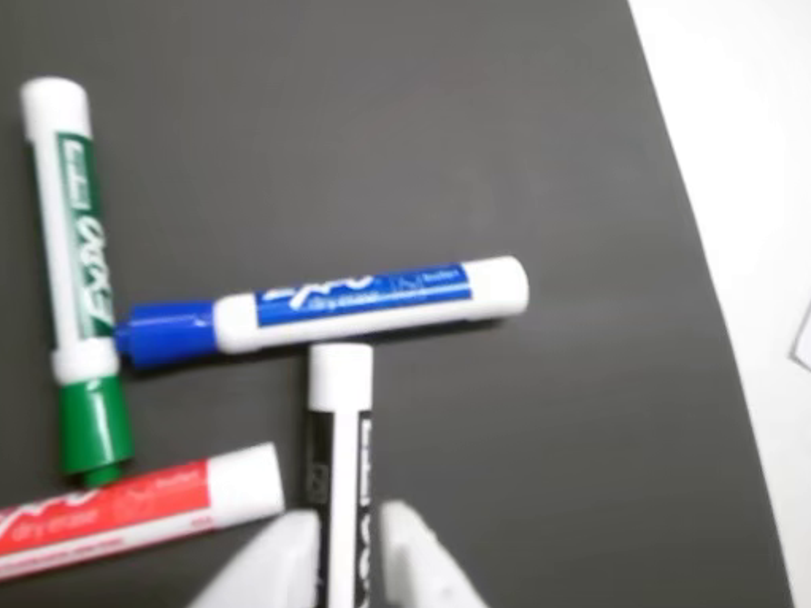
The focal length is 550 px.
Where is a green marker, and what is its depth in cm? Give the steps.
Pixel: (78, 269)
Edge pixels: (55, 78), (100, 485)
Apparent size = sqrt((100 - 55)^2 + (485 - 78)^2) = 409 px
Actual size: about 11.9 cm
Depth = focal length * actual size / apparent size = 550 * 11.9 / 409 = 16.0 cm
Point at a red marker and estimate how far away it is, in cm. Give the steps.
Pixel: (54, 531)
Edge pixels: (45, 500), (60, 565)
Apparent size = sqrt((60 - 45)^2 + (565 - 500)^2) = 67 px
Actual size: about 1.7 cm
Depth = focal length * actual size / apparent size = 550 * 1.7 / 67 = 14.0 cm
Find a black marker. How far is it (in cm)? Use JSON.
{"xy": [338, 465], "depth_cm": 15.0}
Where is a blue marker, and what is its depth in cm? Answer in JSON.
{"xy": [326, 308], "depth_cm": 15.8}
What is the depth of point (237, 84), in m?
0.20
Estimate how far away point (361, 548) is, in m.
0.15
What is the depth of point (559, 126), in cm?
20.1
